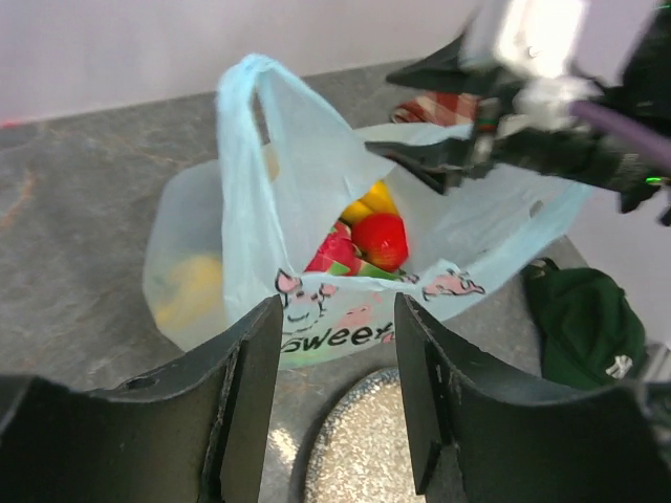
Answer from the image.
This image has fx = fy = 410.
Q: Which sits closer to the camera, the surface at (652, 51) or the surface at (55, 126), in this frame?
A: the surface at (652, 51)
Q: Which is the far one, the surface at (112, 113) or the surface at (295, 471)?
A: the surface at (112, 113)
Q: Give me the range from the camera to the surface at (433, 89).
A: roughly 34 cm
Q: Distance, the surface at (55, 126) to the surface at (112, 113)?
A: roughly 6 cm
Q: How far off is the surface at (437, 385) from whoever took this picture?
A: roughly 9 cm
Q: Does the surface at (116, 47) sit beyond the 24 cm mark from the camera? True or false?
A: true
